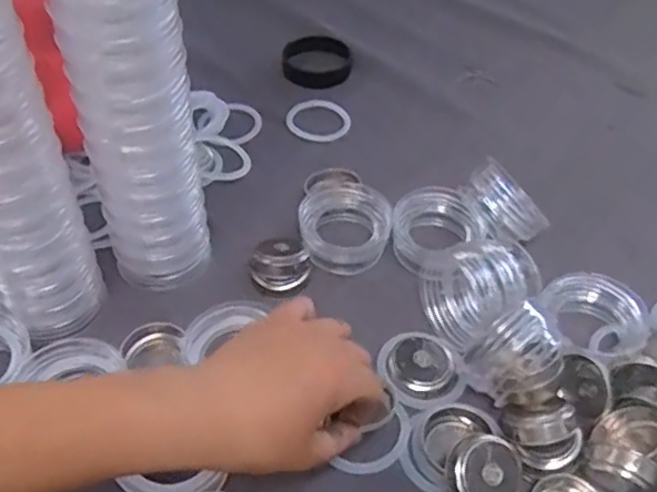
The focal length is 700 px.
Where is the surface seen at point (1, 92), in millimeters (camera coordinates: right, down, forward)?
(-161, -76, 346)

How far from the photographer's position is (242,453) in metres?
0.330

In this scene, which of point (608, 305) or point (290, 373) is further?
point (608, 305)

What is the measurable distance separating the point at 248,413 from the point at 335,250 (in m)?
0.196

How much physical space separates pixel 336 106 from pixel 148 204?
261 mm

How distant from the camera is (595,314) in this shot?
19.31 inches

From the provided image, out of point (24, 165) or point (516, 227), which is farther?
point (516, 227)

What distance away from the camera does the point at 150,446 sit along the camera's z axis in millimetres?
315

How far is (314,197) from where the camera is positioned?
21.02 inches

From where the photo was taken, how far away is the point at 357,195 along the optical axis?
0.542 m

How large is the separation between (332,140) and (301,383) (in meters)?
0.336

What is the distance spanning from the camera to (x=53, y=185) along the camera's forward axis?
1.311ft

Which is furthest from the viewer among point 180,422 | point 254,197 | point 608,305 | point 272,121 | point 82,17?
point 272,121

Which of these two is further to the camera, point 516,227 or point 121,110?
point 516,227

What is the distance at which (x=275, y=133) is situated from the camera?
0.641 m

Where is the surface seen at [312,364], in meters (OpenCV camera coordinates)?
(-0.008, 0.058, 0.345)

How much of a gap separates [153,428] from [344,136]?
38.2 cm

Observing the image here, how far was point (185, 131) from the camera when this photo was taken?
1.411ft

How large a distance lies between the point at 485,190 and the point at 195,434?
29.9 cm

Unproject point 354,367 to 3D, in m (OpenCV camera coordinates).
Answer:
(0.014, 0.063, 0.364)

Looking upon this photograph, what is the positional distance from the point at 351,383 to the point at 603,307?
22.9 cm

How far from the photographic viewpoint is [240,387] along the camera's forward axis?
13.13 inches

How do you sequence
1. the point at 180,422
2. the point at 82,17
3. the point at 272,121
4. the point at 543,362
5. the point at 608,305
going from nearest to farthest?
the point at 180,422 < the point at 82,17 < the point at 543,362 < the point at 608,305 < the point at 272,121
